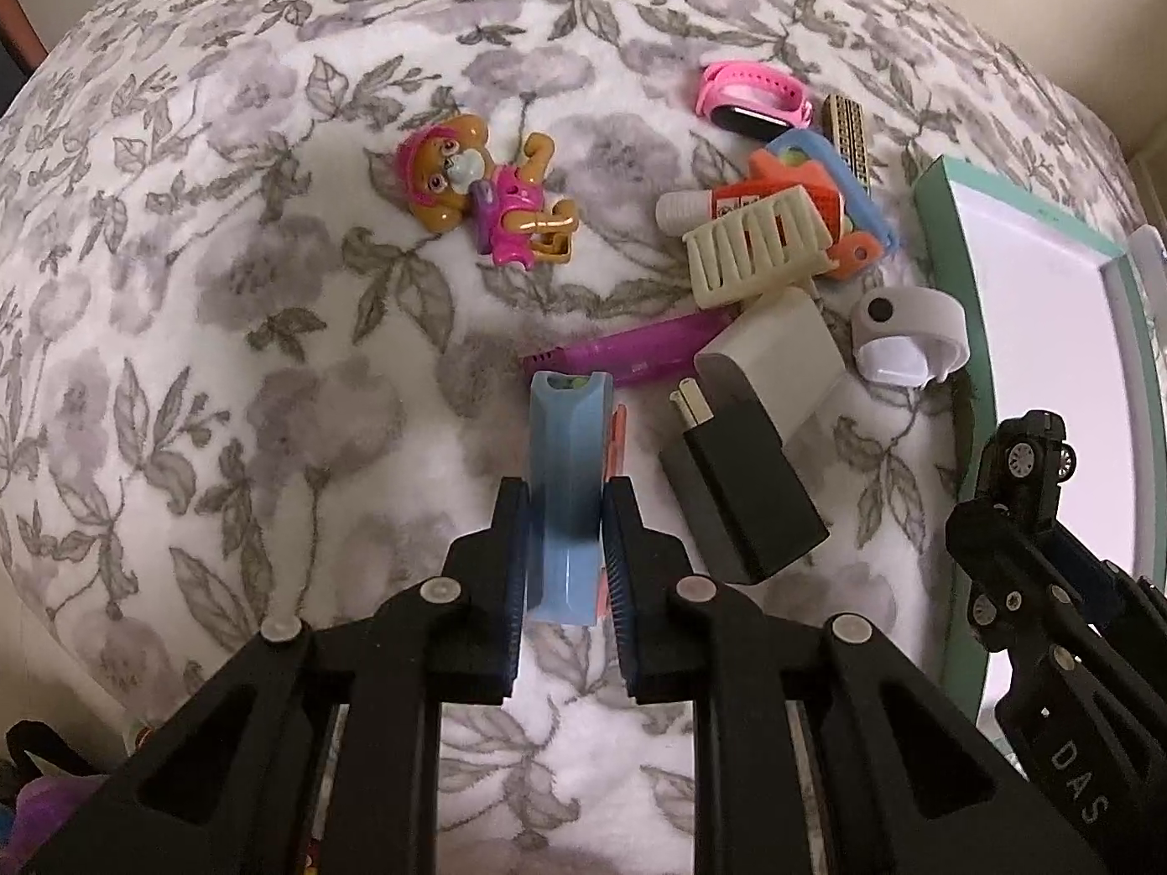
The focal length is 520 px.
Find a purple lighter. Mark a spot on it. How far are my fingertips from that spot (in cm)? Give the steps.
Where the fingertips would meet: pixel (557, 494), depth ≈ 13.1 cm
Purple lighter: pixel (656, 350), depth ≈ 17.9 cm
Forward = object depth - fingertip depth = 17.9 - 13.1 = 4.8 cm
Right of the fingertips ≈ 3.5 cm
Down from the fingertips ≈ -3.8 cm
Distance = √(forward² + right² + down²) = √(4.8² + 3.5² + (-3.8)²) = 7.1 cm
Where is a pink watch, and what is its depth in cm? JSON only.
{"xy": [768, 92], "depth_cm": 23.8}
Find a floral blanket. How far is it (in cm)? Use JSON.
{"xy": [205, 388], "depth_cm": 17.8}
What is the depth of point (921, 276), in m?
0.206
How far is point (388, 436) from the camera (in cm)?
17.6
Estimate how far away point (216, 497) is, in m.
0.165
